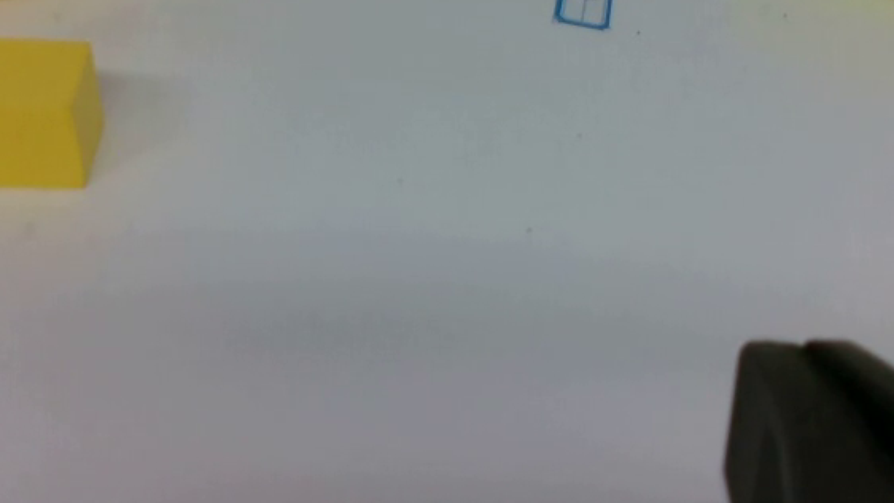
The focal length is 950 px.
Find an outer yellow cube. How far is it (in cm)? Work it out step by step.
Pixel: (29, 115)
Edges: (27, 40), (27, 187)
Span in the image = 187 - 40 = 147 px
True span ≈ 4.9 cm
Distance from the camera = focal length · true span / span in the image = 950 · 4.9 / 147 = 31.7 cm
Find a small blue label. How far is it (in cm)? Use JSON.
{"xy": [583, 2], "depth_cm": 44.9}
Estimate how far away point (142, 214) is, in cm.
32.4
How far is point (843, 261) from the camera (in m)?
0.341
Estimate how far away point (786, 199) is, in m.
0.362
